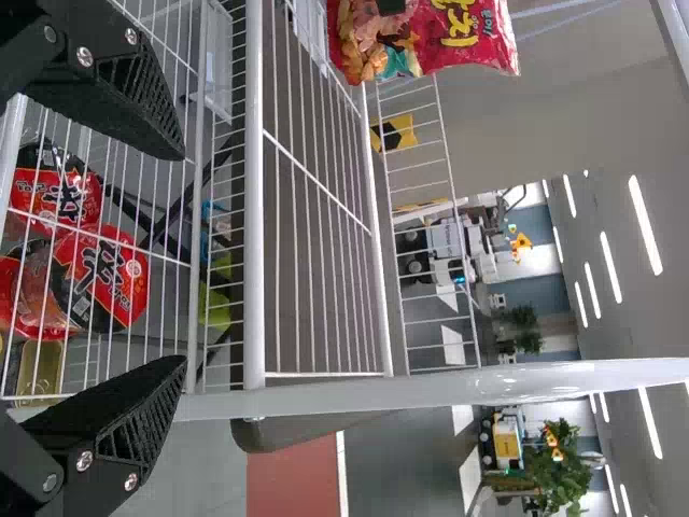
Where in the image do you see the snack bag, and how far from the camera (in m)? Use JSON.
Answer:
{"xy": [458, 39], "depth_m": 0.474}

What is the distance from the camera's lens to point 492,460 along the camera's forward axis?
285.99 inches

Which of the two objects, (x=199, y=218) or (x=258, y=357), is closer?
(x=258, y=357)

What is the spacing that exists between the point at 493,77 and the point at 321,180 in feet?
4.790

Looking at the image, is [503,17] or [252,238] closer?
[252,238]

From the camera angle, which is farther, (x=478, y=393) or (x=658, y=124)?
(x=658, y=124)

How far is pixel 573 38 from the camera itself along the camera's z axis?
1505 mm

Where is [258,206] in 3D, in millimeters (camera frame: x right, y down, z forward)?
(-59, -33, 277)

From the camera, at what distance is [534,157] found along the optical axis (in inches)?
76.95

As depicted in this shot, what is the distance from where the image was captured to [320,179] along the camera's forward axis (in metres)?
0.394

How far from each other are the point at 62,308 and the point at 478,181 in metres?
1.977

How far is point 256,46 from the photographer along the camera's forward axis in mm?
309

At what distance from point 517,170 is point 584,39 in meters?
0.674

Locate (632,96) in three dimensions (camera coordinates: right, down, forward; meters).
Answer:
(1.048, -0.593, 1.555)

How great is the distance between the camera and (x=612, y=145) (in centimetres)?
189.0

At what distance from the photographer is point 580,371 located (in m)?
0.198

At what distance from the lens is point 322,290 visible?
1.167ft

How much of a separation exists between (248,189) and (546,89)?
1.545 meters
